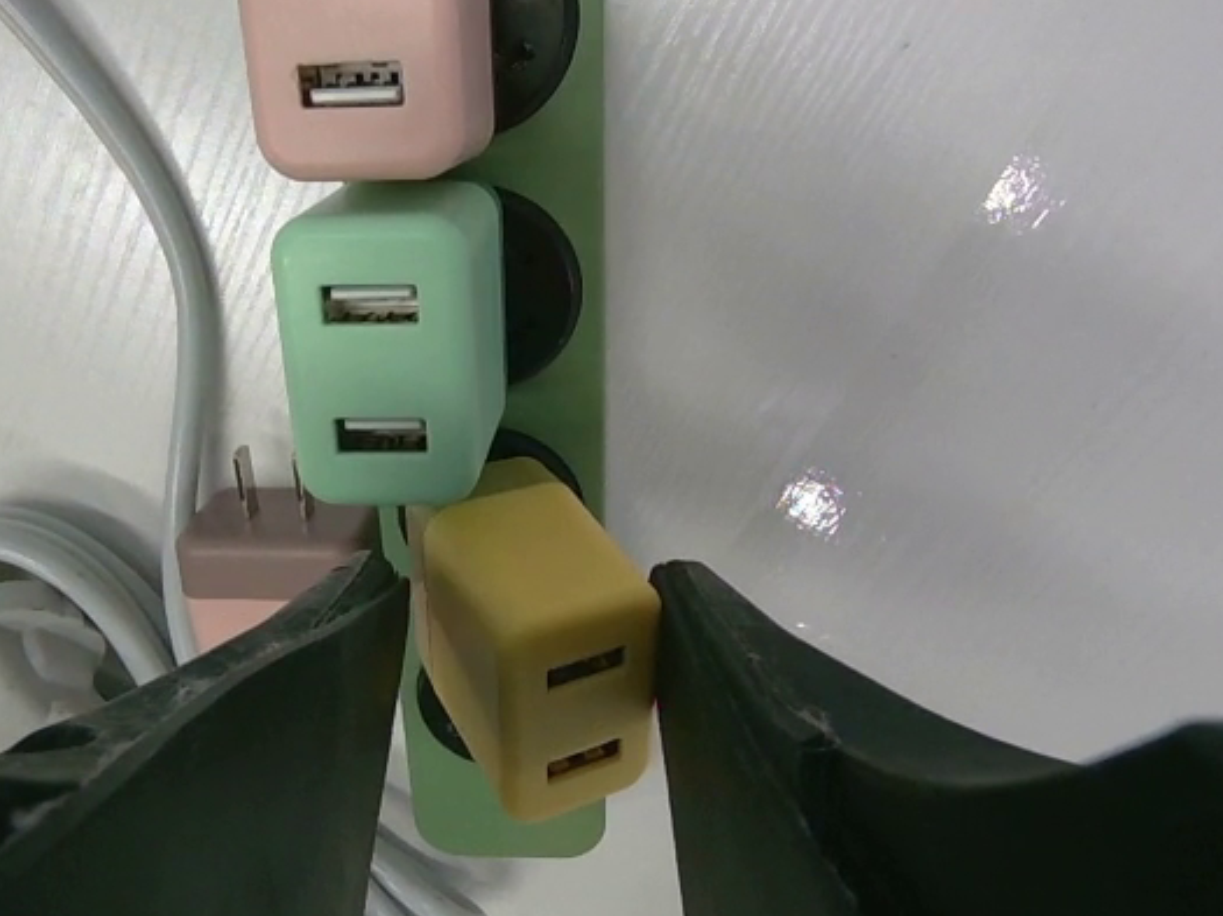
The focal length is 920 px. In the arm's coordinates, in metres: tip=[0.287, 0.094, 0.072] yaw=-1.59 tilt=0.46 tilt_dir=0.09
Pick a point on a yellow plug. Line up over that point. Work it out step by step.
Yellow plug: at (536, 618)
Going straight down, the gripper lands at: (523, 569)
Offset right in the picture: about 0.004 m
Offset up in the picture: about 0.011 m, ignoring height (the point only appears below the landing spot because of the viewpoint)
Picture right, in the arm's axes = (cos(yaw), sin(yaw)) = (cos(-1.59), sin(-1.59)) = (-0.019, -1.000)
Picture up, in the arm's axes = (-sin(yaw), cos(yaw)) = (1.000, -0.019)
Move = offset right * picture right + offset up * picture up = 0.004 * (-0.019, -1.000) + 0.011 * (1.000, -0.019) = (0.011, -0.004) m
Goal = tip + move = (0.287, 0.094) + (0.011, -0.004) = (0.298, 0.090) m
Distance to move = sqrt(0.011^2 + (-0.004)^2) = 0.012 m
Already lined up (within 0.02 m)? 0.012 < 0.02, so yes
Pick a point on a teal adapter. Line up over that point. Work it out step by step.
Teal adapter: at (387, 269)
Going straight down, the gripper lands at: (523, 569)
Offset right in the picture: about -0.015 m
Offset up in the picture: about 0.053 m
Picture right, in the arm's axes = (cos(yaw), sin(yaw)) = (cos(-1.59), sin(-1.59)) = (-0.019, -1.000)
Picture up, in the arm's axes = (-sin(yaw), cos(yaw)) = (1.000, -0.019)
Move = offset right * picture right + offset up * picture up = -0.015 * (-0.019, -1.000) + 0.053 * (1.000, -0.019) = (0.053, 0.014) m
Goal = tip + move = (0.287, 0.094) + (0.053, 0.014) = (0.340, 0.108) m
Distance to move = sqrt(0.053^2 + 0.014^2) = 0.055 m
Already lined up (within 0.02 m)? 0.055 >= 0.02, so no
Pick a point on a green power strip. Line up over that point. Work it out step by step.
Green power strip: at (548, 159)
Going straight down, the gripper lands at: (523, 569)
Offset right in the picture: about 0.003 m
Offset up in the picture: about 0.061 m
Picture right, in the arm's axes = (cos(yaw), sin(yaw)) = (cos(-1.59), sin(-1.59)) = (-0.019, -1.000)
Picture up, in the arm's axes = (-sin(yaw), cos(yaw)) = (1.000, -0.019)
Move = offset right * picture right + offset up * picture up = 0.003 * (-0.019, -1.000) + 0.061 * (1.000, -0.019) = (0.061, -0.004) m
Goal = tip + move = (0.287, 0.094) + (0.061, -0.004) = (0.348, 0.090) m
Distance to move = sqrt(0.061^2 + (-0.004)^2) = 0.061 m
Already lined up (within 0.02 m)? 0.061 >= 0.02, so no
